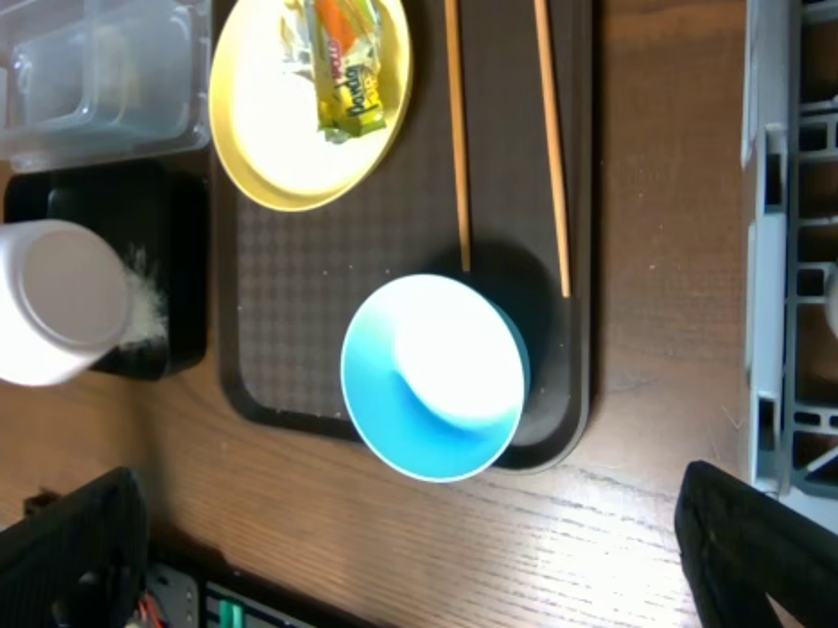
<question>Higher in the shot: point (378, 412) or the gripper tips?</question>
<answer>point (378, 412)</answer>
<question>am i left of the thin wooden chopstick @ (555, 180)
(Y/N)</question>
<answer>Y</answer>
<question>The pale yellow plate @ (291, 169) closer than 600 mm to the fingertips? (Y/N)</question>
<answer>Y</answer>
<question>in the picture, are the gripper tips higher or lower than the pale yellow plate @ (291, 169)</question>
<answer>lower</answer>
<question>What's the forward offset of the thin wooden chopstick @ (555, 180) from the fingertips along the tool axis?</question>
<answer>about 261 mm</answer>
